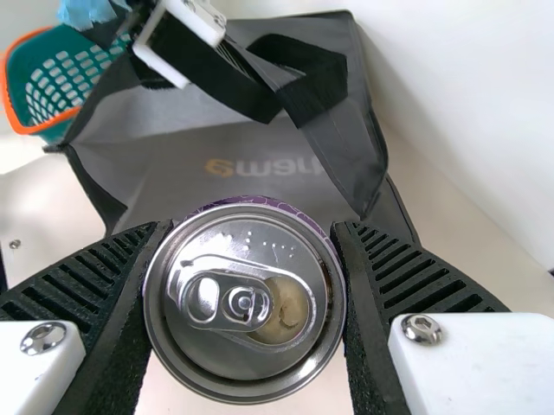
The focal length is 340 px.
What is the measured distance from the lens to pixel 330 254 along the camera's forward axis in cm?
9.3

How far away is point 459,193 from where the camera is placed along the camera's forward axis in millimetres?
472

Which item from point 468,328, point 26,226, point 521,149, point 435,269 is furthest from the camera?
point 26,226

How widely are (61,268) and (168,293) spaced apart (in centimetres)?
2.7

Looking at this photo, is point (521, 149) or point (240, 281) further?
point (521, 149)

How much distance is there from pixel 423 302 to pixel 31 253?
53.6cm

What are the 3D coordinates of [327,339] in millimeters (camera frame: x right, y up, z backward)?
(13, -36, -91)

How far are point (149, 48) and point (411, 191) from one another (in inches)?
15.70

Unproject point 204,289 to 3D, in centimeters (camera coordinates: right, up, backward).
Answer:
(-1.9, -2.1, -8.7)

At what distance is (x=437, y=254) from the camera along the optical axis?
0.433 metres

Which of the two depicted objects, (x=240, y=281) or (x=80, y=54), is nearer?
(x=240, y=281)

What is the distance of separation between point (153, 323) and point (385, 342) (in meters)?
0.058

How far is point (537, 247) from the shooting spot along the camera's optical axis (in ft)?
1.335

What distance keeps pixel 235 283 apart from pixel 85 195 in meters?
0.504

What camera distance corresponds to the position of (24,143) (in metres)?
0.559

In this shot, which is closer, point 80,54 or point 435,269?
point 435,269

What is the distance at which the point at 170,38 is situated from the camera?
18.3 centimetres

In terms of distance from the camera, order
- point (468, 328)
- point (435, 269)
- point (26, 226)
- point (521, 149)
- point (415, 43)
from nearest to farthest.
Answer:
point (468, 328), point (435, 269), point (521, 149), point (415, 43), point (26, 226)

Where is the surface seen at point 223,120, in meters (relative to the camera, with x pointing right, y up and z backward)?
(-0.039, 0.064, -0.250)

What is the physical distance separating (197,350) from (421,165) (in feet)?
1.577

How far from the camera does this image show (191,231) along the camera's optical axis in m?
0.093

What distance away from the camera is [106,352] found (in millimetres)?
68

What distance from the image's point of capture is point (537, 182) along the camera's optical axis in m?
0.366
